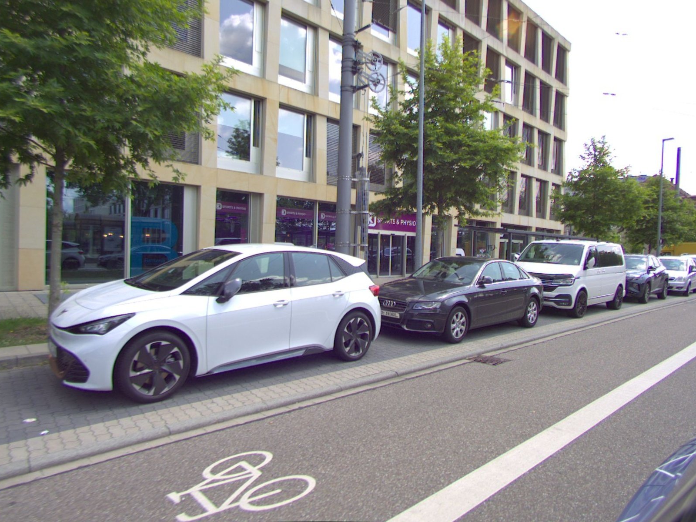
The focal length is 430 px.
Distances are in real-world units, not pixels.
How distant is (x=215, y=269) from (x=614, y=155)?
26.4 m

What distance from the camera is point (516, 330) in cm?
880

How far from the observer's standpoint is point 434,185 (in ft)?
49.6

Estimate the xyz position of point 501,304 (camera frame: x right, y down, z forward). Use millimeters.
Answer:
(2916, 796, 8443)

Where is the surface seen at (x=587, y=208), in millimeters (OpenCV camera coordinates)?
(13176, -2831, 24717)

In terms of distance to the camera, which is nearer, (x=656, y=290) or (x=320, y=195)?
(x=656, y=290)

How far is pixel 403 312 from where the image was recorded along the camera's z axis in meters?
7.24

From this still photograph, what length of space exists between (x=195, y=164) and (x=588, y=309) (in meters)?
13.3

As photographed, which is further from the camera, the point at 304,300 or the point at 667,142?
the point at 667,142

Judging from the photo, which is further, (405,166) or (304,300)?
(405,166)

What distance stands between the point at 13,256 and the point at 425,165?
41.8ft

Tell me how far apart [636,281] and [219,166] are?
15223 millimetres

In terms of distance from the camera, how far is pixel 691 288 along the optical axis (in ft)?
62.1

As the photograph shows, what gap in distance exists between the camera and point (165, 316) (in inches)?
164

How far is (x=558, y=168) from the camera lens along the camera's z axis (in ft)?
123

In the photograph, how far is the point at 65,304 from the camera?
15.1 ft

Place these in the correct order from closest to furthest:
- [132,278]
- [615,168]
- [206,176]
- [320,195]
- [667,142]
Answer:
1. [132,278]
2. [206,176]
3. [320,195]
4. [615,168]
5. [667,142]

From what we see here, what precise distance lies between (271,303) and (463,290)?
3874mm

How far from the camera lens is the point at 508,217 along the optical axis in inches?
1230

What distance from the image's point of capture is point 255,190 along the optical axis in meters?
16.9

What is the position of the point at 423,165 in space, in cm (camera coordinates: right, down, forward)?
(200, -247, 1175)

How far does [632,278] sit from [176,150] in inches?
588

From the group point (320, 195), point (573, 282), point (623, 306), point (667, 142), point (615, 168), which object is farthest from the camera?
point (667, 142)
